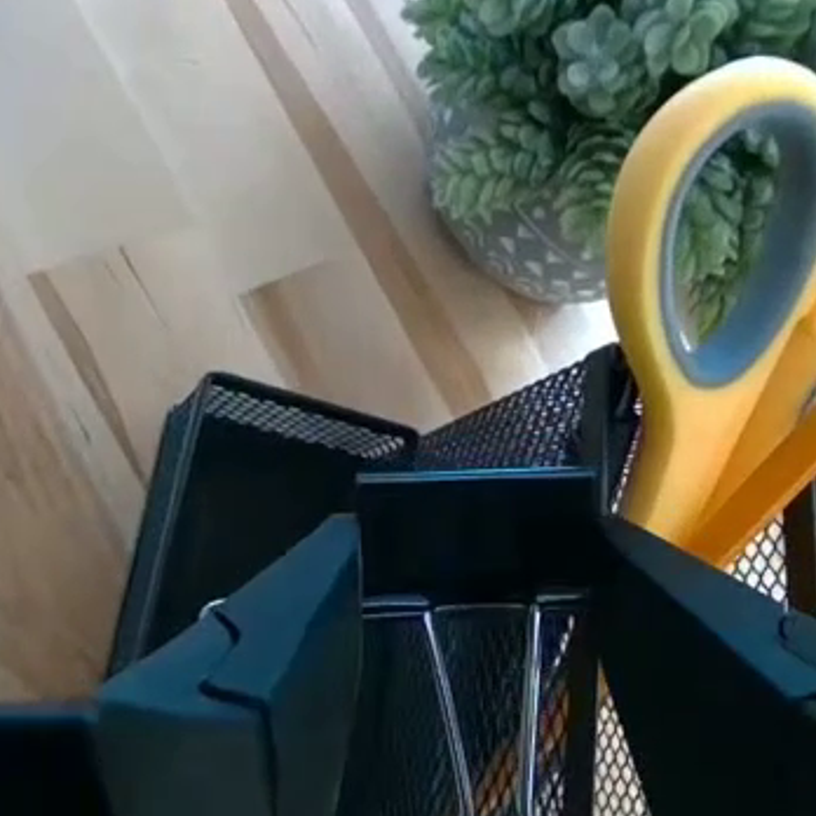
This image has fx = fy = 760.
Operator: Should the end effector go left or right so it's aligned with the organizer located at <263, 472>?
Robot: left
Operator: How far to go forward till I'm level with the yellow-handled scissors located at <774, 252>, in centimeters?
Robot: 2.3cm
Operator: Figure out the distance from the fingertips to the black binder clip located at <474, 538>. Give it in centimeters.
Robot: 0.8cm
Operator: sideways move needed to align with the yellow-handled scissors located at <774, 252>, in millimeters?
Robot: 45mm right
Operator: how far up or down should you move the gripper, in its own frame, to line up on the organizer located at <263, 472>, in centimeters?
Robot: 2.5cm down
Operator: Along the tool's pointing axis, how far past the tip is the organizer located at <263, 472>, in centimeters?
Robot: 7.9cm
